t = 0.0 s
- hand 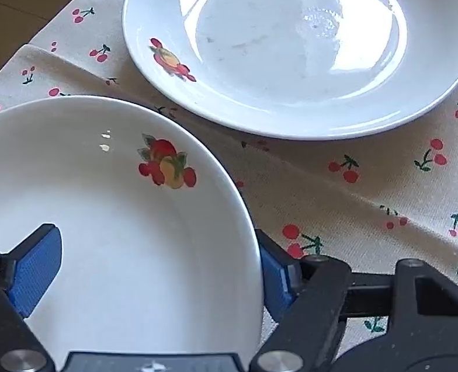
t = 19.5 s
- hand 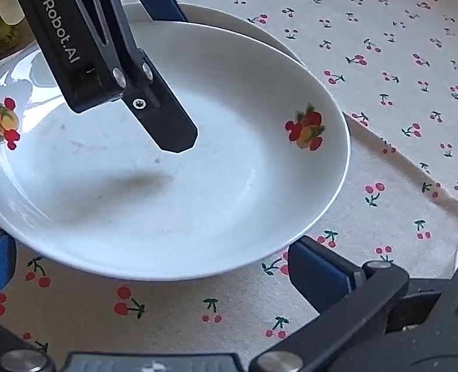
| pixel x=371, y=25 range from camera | 356 mm |
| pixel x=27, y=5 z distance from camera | 119 mm |
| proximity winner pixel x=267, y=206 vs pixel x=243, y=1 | Pixel x=267, y=206 |
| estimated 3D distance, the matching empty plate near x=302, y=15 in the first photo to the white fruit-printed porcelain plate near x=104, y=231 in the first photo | 154 mm |
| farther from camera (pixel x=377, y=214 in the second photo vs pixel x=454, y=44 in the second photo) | Pixel x=454, y=44 in the second photo |
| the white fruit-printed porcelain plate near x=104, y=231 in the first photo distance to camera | 163 mm |
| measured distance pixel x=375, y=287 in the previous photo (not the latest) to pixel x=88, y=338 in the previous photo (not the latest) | 118 mm |
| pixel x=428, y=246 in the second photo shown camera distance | 236 mm |
